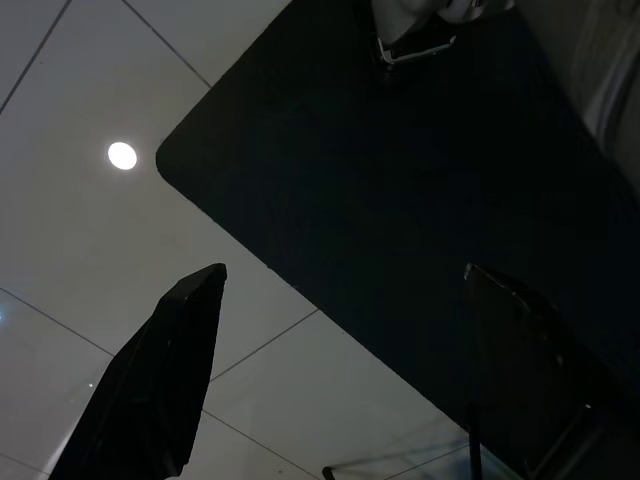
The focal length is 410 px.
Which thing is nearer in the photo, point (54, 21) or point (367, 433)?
point (54, 21)

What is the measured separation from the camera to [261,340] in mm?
828

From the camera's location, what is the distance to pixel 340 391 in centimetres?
89.2

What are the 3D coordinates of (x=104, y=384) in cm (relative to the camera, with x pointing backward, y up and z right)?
(-6.9, -2.5, -3.7)

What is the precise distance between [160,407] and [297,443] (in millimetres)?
1013

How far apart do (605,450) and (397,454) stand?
104.8 centimetres

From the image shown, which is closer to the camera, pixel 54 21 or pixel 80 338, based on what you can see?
pixel 54 21

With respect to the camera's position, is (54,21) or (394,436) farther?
(394,436)

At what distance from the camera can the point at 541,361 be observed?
76mm

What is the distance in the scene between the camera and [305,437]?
37.84 inches

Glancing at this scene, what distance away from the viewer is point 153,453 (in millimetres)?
71

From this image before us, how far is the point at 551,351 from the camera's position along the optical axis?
0.241ft

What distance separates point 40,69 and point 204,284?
28.28 inches

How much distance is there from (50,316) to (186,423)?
3.089ft

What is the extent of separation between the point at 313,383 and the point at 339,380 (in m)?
0.058

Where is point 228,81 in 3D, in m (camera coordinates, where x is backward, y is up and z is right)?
(-0.560, 0.217, -0.131)

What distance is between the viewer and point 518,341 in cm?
8.4

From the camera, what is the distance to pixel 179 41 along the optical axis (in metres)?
0.566

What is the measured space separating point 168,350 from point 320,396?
0.894 meters

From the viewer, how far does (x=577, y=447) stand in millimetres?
67

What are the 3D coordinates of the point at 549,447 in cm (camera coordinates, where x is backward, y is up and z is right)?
(-7.2, -3.7, 4.0)
